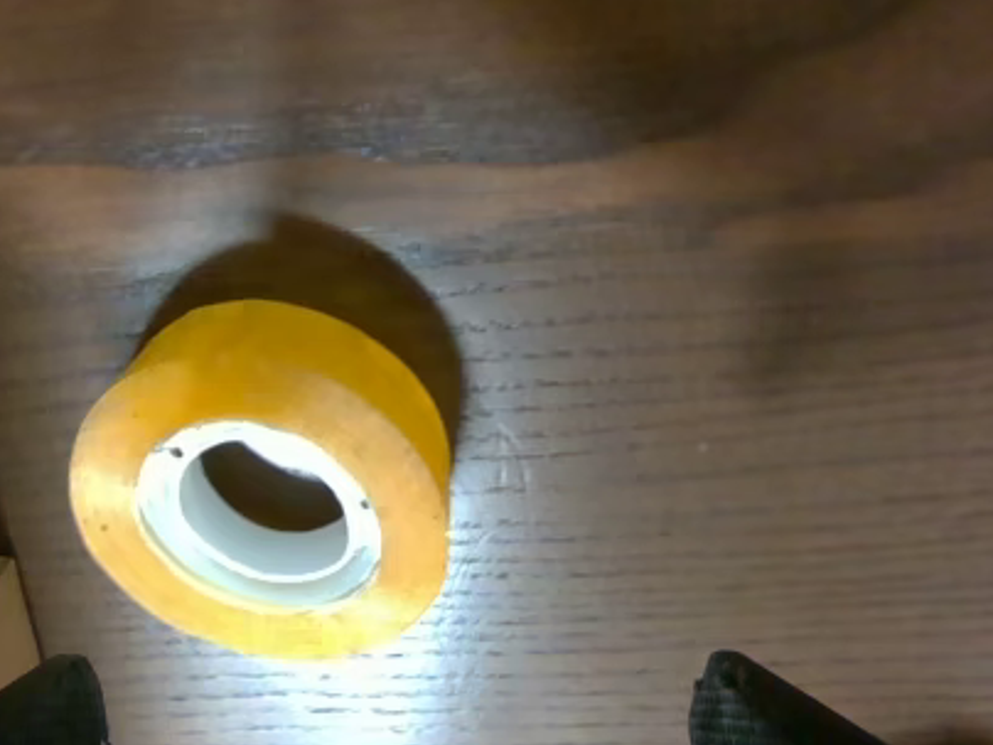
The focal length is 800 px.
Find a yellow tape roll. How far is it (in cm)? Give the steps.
Pixel: (266, 377)
Endpoints: (72, 474), (445, 483)
Size in pixels = √((445 - 72)² + (483 - 474)²) = 373 px
Actual size ≈ 5.4 cm
Distance from the camera = focal length · actual size / size in pixels = 800 · 5.4 / 373 = 11.6 cm
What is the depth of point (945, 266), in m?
0.109
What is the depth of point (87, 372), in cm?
12.8
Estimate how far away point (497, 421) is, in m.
0.127
